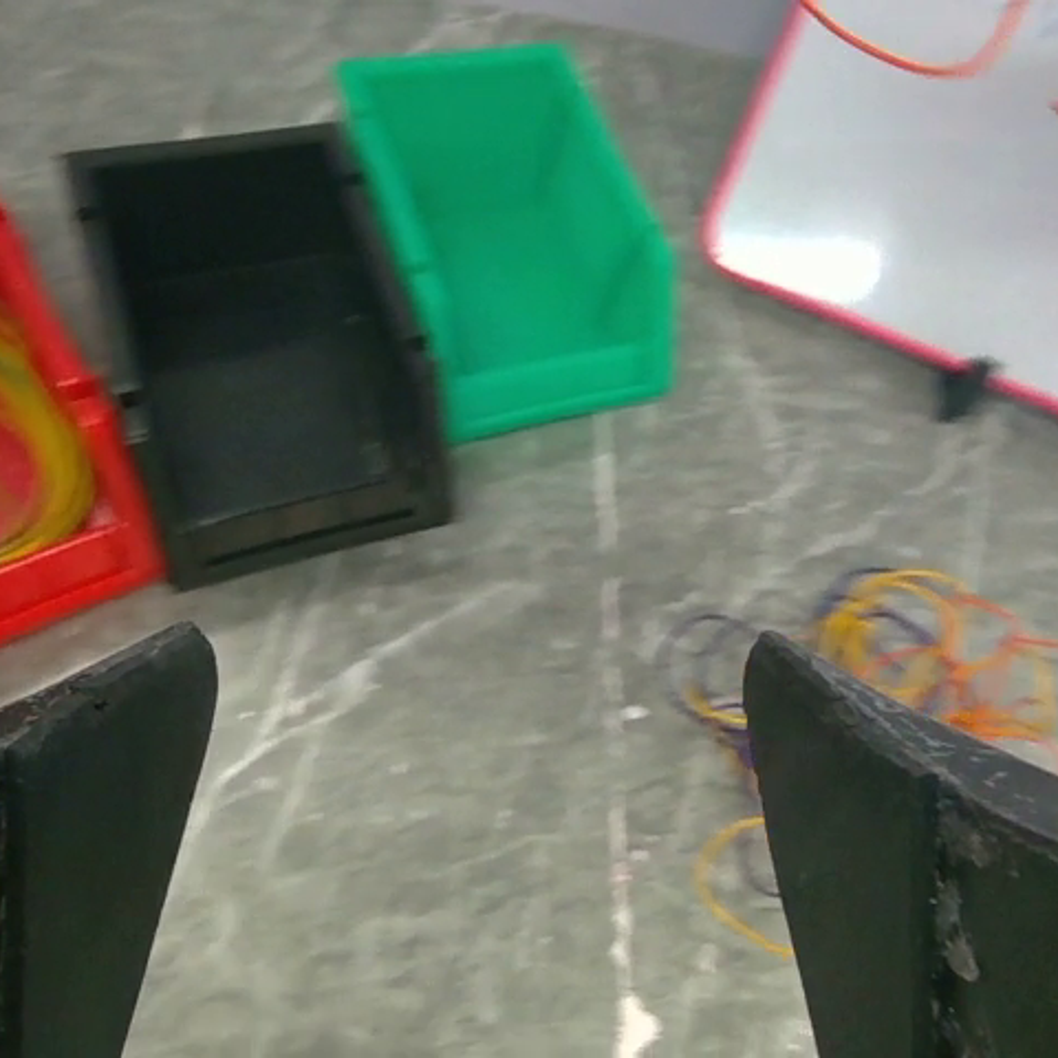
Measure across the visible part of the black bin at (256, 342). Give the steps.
Actual span ≈ 18.3 cm
Edges: (213, 137), (319, 551)
Span in the image = √((319 − 213)² + (551 − 137)²) = 427 px
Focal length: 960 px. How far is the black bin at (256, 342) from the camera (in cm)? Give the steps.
Distance = focal length × actual span / span in the image = 960 × 18.3 / 427 = 41.1 cm
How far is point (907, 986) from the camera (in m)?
0.09
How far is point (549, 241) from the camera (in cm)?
51.7
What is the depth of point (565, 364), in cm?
43.5
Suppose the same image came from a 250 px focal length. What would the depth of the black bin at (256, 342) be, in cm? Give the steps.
Distance = focal length × actual span / span in the image = 250 × 18.3 / 427 = 10.7 cm
